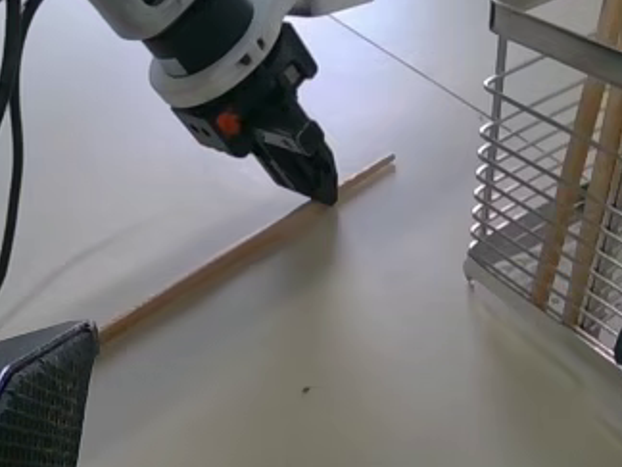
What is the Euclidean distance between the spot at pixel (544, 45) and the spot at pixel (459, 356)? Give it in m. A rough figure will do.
0.14
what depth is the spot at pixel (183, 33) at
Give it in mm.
325
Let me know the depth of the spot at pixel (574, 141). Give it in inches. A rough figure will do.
12
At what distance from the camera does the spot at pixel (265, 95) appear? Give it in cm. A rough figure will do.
37
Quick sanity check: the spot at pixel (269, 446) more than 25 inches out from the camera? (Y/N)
N
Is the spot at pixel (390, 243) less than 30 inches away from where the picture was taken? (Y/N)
Y
